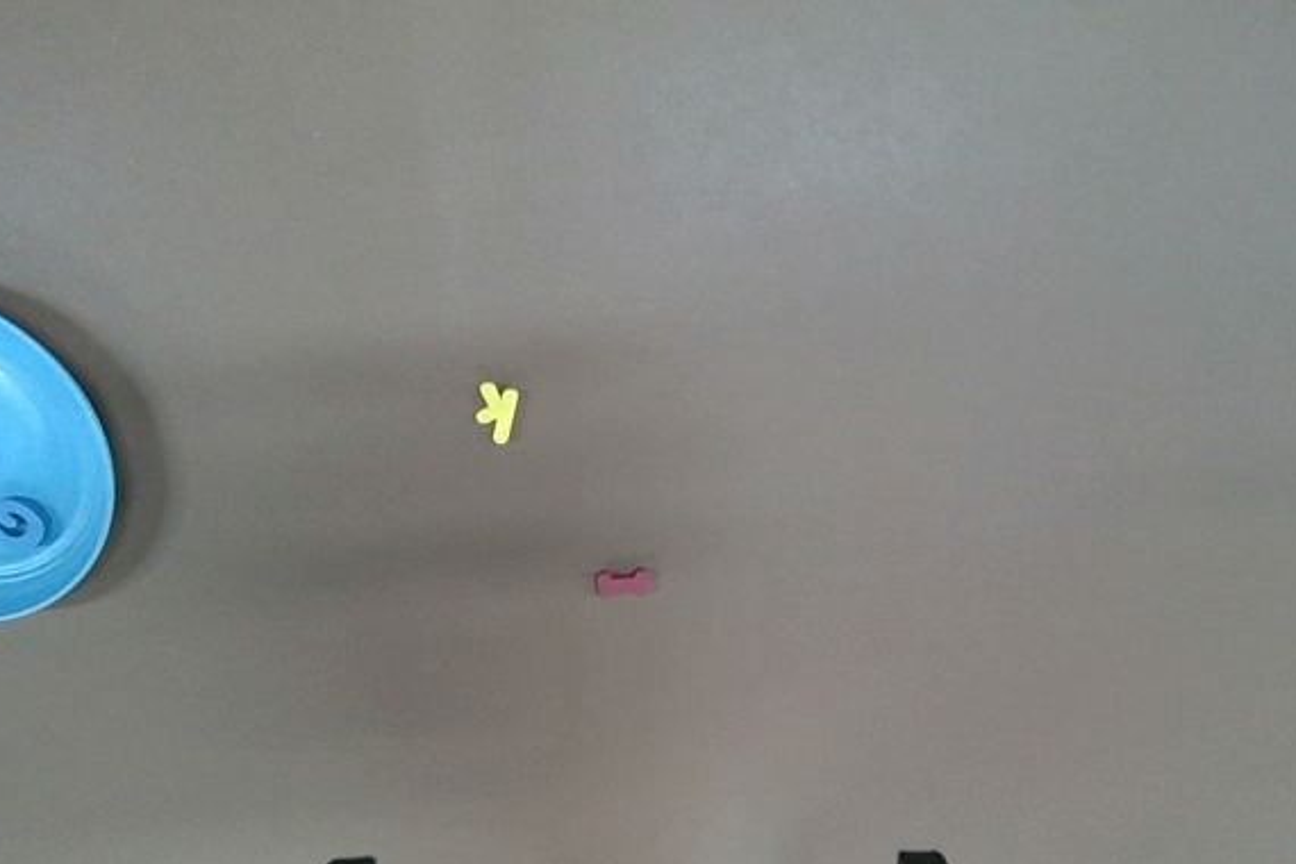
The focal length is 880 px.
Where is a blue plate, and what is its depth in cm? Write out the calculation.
Pixel: (37, 453)
Opposite edges: (39, 344), (39, 608)
Span in pixels = 608 - 344 = 264 px
Actual span ≈ 15.6 cm
Distance = focal length × actual span / span in pixels = 880 × 15.6 / 264 = 52.0 cm
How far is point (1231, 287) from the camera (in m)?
0.523
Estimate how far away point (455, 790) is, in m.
0.610
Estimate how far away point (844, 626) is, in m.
0.585
